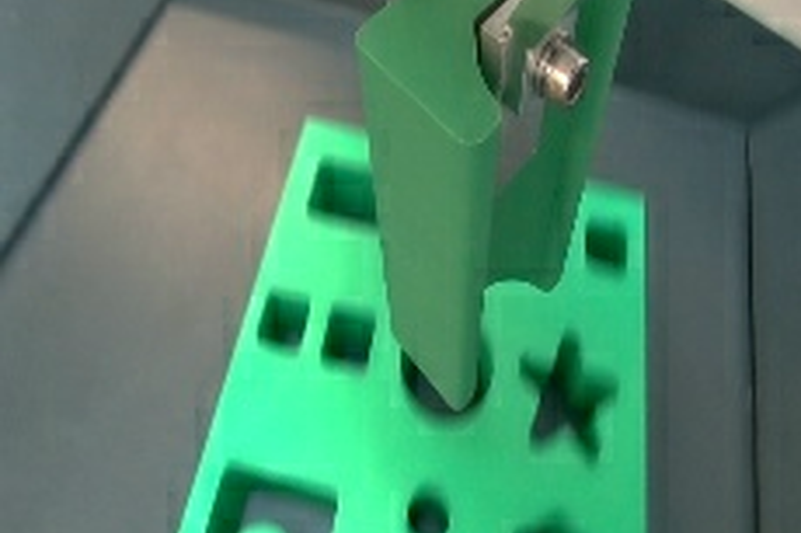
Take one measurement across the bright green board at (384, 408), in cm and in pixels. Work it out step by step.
True span ≈ 22.8 cm
Endpoints: (229, 373), (643, 467)
Apparent span = √((643 - 229)² + (467 - 373)²) = 425 px
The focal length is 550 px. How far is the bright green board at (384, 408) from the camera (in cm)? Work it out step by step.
Distance from the camera = focal length · true span / apparent span = 550 · 22.8 / 425 = 29.5 cm
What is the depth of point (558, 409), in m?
0.345
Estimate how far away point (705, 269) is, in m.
0.394
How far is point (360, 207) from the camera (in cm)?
38.2
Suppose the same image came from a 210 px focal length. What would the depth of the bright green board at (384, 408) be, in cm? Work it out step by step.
Distance from the camera = focal length · true span / apparent span = 210 · 22.8 / 425 = 11.3 cm
